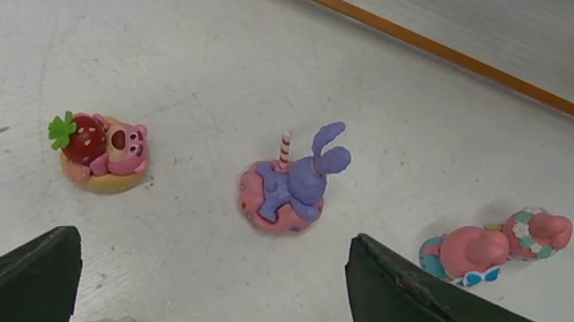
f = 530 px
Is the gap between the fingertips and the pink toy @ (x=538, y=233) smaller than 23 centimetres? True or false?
false
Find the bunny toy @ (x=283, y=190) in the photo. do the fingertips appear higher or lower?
lower
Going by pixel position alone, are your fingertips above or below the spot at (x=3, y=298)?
above
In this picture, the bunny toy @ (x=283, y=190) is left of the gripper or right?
right
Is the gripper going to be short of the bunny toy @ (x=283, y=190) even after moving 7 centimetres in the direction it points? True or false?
true
